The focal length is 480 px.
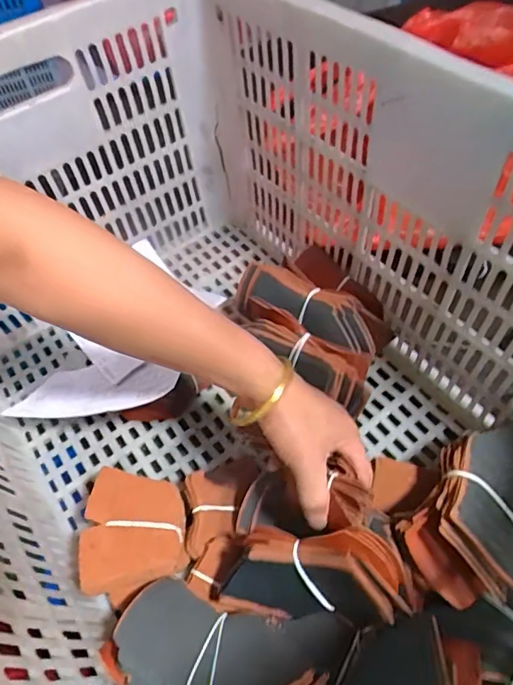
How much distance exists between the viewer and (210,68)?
1.776ft

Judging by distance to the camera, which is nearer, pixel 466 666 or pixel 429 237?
pixel 466 666

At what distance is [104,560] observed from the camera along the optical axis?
393 mm

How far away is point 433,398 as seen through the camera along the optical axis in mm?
514

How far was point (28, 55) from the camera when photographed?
43.2 cm

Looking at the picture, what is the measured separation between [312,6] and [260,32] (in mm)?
75

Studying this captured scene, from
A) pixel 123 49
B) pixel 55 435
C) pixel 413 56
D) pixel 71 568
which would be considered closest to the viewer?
pixel 413 56

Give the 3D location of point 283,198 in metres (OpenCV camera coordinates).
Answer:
(0.032, -0.174, 0.587)

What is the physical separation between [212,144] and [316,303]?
0.843 feet

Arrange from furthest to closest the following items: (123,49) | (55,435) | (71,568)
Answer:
1. (55,435)
2. (123,49)
3. (71,568)

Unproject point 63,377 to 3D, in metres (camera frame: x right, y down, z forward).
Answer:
(-0.221, 0.040, 0.555)

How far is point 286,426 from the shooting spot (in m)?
0.355

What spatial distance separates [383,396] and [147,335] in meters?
0.292

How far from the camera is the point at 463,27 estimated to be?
67.9 centimetres

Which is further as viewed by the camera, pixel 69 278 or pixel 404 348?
pixel 404 348

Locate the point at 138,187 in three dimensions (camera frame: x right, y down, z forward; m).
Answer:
(-0.143, -0.187, 0.586)

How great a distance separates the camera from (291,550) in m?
0.353

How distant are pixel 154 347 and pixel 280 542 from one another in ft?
0.561

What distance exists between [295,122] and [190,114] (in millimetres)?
137

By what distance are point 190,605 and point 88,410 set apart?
0.648 feet

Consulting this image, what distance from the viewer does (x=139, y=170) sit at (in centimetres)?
57.0

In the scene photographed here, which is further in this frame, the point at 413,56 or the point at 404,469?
the point at 404,469

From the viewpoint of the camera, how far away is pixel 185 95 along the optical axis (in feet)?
1.775
